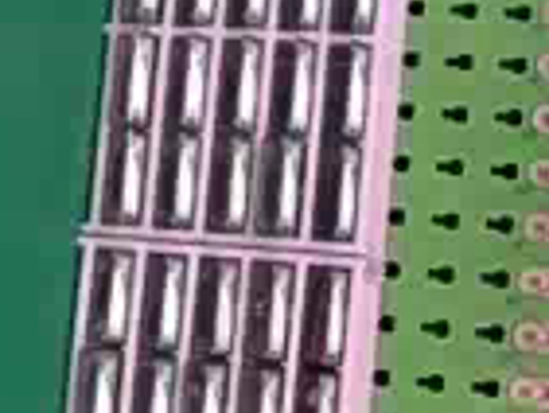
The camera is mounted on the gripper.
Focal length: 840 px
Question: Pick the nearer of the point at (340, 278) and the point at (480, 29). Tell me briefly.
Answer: The point at (340, 278) is the nearer one.

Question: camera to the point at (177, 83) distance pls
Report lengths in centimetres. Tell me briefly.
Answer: 68.2 cm.

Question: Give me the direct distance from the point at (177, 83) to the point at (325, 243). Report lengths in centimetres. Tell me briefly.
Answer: roughly 17.4 cm

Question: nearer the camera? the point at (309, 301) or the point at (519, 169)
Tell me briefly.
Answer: The point at (309, 301) is closer to the camera.

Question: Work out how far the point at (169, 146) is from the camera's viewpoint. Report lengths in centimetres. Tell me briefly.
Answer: It's roughly 67.1 cm from the lens.

